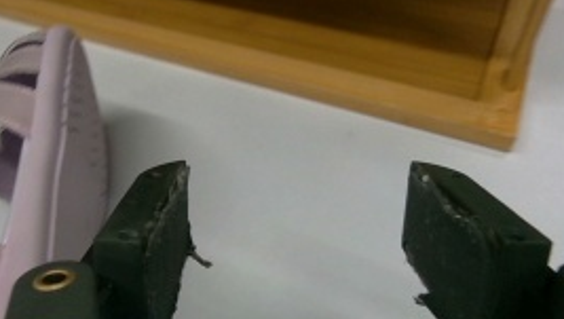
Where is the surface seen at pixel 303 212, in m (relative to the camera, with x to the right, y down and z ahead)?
(0.009, 0.023, 0.198)

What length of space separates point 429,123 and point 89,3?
25.5 cm

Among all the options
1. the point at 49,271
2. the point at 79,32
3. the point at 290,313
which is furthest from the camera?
the point at 79,32

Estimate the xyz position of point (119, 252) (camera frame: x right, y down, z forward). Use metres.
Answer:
(-0.025, 0.014, 0.068)

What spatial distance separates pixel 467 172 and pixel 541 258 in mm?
148

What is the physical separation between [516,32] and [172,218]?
25.6cm

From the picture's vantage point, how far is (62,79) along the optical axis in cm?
15.7

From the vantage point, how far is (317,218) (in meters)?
0.20

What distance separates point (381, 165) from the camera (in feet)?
0.71

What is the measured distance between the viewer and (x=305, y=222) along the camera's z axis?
19.4cm

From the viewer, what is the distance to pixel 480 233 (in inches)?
2.94

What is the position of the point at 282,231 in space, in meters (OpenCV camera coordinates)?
(0.000, 0.030, 0.191)

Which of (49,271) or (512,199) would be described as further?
(512,199)

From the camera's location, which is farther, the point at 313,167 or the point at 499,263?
the point at 313,167

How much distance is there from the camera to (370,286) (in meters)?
0.17

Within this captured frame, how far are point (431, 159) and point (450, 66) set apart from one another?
0.07 metres

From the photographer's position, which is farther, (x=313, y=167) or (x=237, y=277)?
(x=313, y=167)

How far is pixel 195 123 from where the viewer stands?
24.0 centimetres

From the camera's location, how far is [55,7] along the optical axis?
1.047 ft

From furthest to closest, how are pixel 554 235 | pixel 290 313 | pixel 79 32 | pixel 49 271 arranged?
pixel 79 32
pixel 554 235
pixel 290 313
pixel 49 271

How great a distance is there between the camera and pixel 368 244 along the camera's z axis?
18.6 centimetres

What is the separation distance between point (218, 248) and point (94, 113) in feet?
0.25

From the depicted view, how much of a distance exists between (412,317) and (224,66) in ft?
0.55
